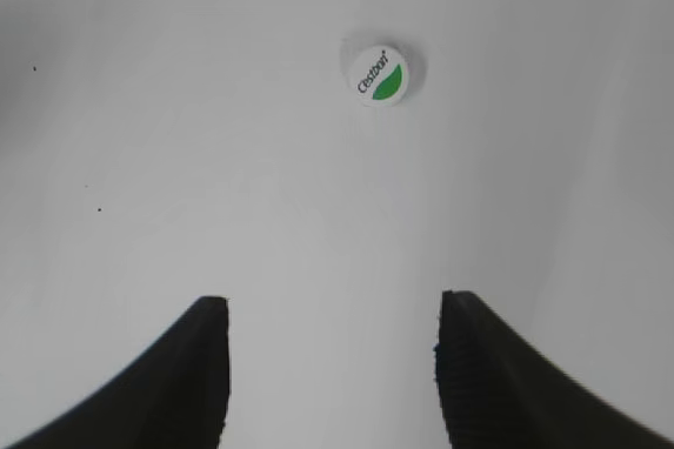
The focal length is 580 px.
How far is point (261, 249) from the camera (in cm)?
31.1
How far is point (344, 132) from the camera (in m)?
0.299
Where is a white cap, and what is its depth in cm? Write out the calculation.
Pixel: (378, 76)
Opposite edges: (348, 75), (408, 75)
Apparent span = 408 - 348 = 60 px
True span ~ 2.9 cm
Distance = focal length * true span / apparent span = 580 * 2.9 / 60 = 28.0 cm
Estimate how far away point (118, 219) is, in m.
0.313
